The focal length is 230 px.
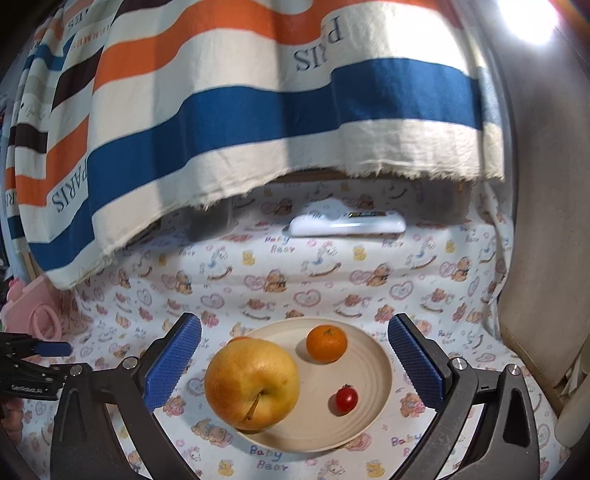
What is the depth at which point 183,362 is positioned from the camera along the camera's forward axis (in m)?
0.084

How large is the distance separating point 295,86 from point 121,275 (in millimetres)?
393

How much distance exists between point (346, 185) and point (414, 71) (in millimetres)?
239

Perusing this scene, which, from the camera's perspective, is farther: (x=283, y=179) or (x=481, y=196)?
(x=283, y=179)

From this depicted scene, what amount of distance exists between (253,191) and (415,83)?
0.306 meters

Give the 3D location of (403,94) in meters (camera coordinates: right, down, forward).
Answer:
(0.097, -0.137, 0.150)

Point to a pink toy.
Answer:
(37,310)

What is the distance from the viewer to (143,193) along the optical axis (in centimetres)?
20.6

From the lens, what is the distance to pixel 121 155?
17.4cm

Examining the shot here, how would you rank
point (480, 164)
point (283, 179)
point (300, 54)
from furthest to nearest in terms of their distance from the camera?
point (283, 179) → point (300, 54) → point (480, 164)

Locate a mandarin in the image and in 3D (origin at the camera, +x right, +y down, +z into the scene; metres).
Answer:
(326, 343), at (0.036, 0.108, 0.242)

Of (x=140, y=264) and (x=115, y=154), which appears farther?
(x=140, y=264)

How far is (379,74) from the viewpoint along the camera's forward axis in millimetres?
150

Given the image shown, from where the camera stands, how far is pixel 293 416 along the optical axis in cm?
18.2

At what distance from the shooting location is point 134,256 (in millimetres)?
291

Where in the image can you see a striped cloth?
(258, 110)

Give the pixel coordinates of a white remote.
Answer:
(346,225)

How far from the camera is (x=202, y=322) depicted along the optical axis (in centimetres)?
32.4

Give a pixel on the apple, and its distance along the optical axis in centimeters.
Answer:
(252, 384), 14.9 centimeters

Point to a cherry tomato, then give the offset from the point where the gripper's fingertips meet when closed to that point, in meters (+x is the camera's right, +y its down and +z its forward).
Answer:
(346, 398), offset (0.049, 0.108, 0.051)

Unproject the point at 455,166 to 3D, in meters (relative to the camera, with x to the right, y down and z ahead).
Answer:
(0.154, -0.079, 0.168)

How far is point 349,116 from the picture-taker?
0.625 ft

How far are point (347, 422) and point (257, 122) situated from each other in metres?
0.315
